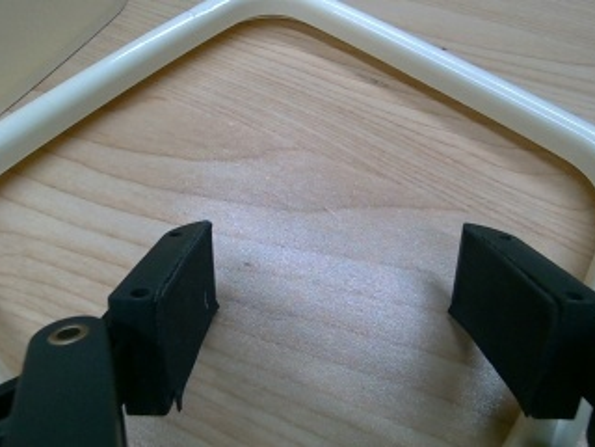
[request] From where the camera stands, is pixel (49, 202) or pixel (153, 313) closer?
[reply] Pixel (153, 313)
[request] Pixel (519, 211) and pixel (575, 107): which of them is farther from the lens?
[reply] Pixel (575, 107)
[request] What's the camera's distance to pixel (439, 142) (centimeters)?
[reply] 13.4 cm
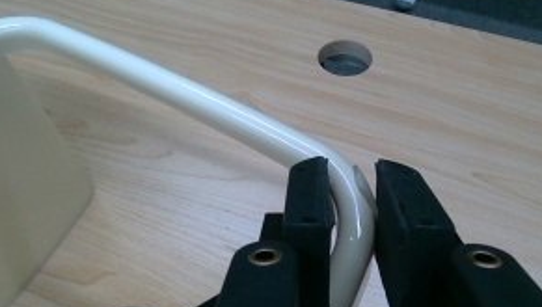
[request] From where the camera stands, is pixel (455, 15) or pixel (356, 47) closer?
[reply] Pixel (356, 47)
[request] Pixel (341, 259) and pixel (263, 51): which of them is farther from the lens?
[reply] Pixel (263, 51)
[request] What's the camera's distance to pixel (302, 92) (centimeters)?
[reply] 34.6 cm
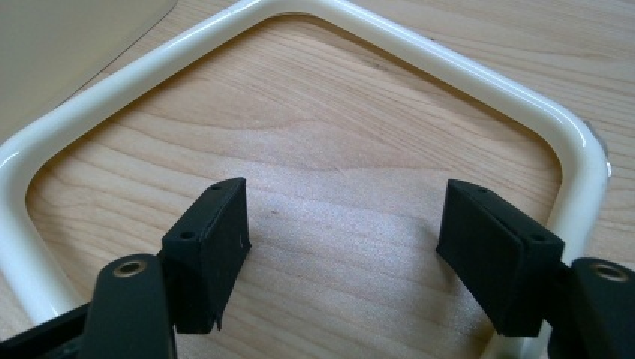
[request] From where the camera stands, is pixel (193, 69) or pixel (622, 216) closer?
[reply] Pixel (622, 216)
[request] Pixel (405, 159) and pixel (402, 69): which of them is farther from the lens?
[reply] Pixel (402, 69)
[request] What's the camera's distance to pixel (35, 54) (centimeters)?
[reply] 12.0 cm
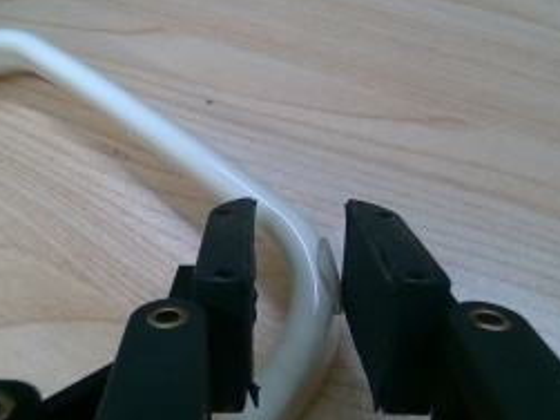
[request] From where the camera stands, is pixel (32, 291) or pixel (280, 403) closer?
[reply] Pixel (280, 403)
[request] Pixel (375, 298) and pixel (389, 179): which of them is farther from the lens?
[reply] Pixel (389, 179)
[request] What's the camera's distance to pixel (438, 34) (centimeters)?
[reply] 17.3 cm
